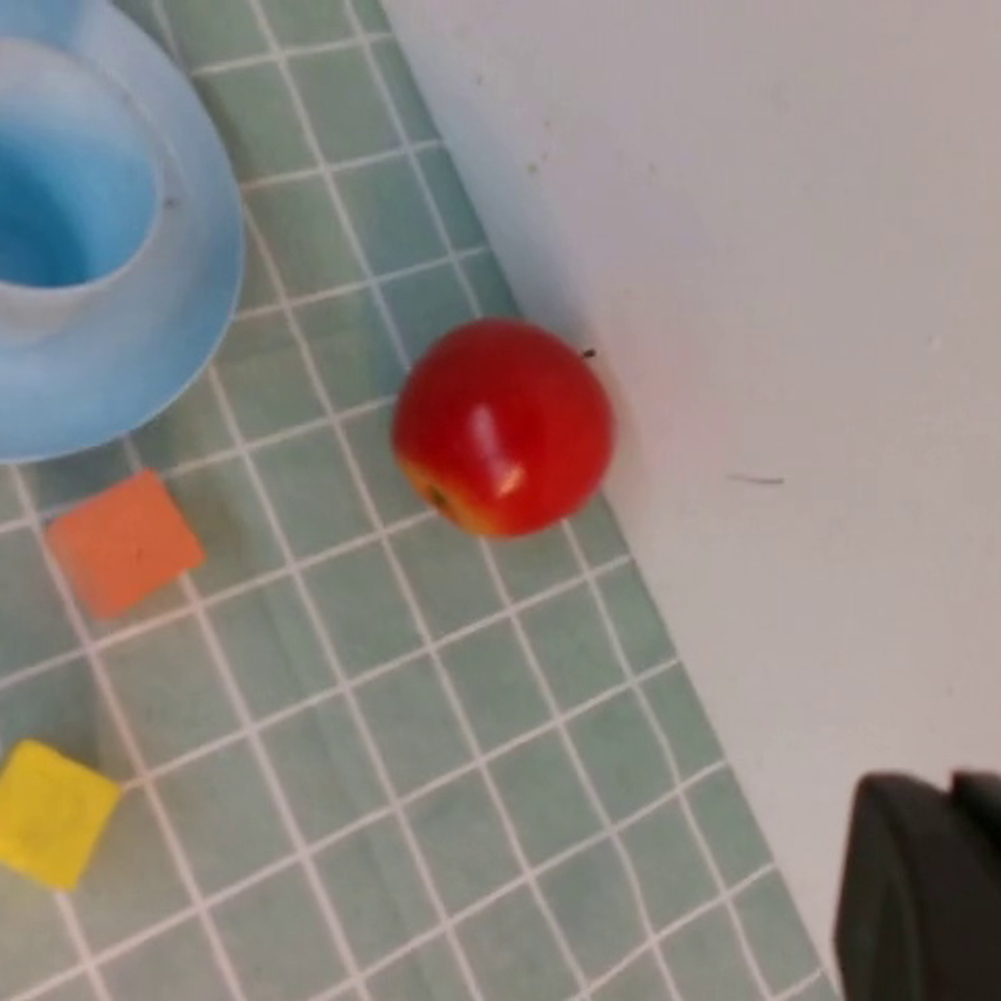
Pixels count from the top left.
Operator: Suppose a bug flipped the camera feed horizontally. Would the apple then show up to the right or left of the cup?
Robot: Left
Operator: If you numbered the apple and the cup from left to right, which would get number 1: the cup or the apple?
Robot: The cup
